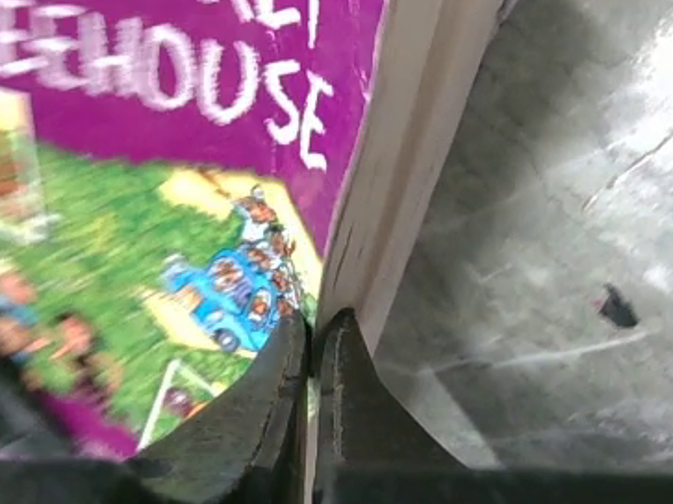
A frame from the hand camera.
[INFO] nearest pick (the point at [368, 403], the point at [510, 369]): the point at [368, 403]
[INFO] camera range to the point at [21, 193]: 0.176 meters
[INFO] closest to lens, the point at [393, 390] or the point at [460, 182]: the point at [460, 182]
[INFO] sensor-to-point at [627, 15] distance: 0.110 meters
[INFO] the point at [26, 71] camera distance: 0.161 meters
